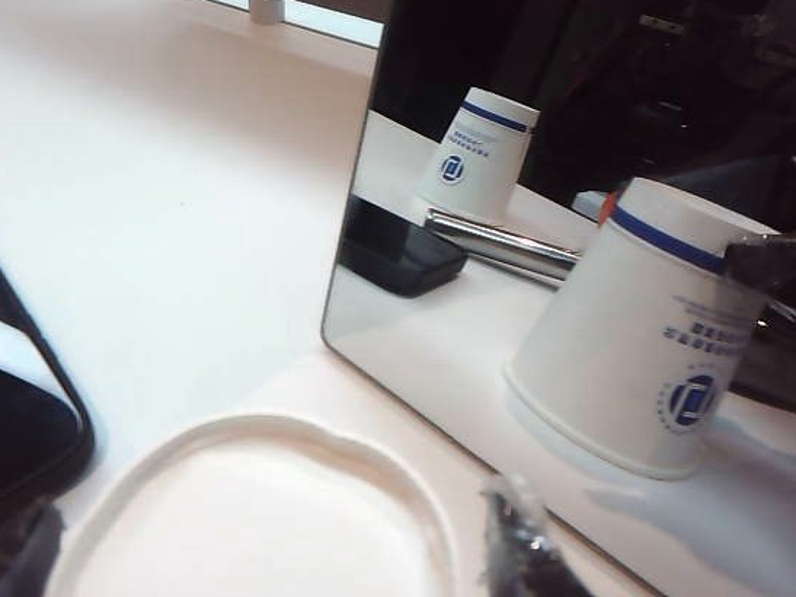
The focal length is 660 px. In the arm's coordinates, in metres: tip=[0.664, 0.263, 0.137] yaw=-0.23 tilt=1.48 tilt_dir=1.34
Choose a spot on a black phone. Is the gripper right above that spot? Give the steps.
Black phone: pixel (384, 248)
Where the gripper would land: (278, 510)
Gap right in the image ≈ 0.021 m
Gap up in the image ≈ 0.113 m
Image right, in the arm's axes = (cos(yaw), sin(yaw)) = (cos(-0.23), sin(-0.23)) = (0.974, -0.228)
Image up, in the arm's axes = (-sin(yaw), cos(yaw)) = (0.228, 0.974)
Move = gap right × image right + gap up × image up = 0.021 × (0.974, -0.228) + 0.113 × (0.228, 0.974) = (0.046, 0.105) m
Target = tip + move = (0.664, 0.263) + (0.046, 0.105) = (0.710, 0.368) m
Length of the move = √(0.046² + 0.105²) = 0.115 m
Lined up (within 0.02 m)? 0.115 ≥ 0.02, so no
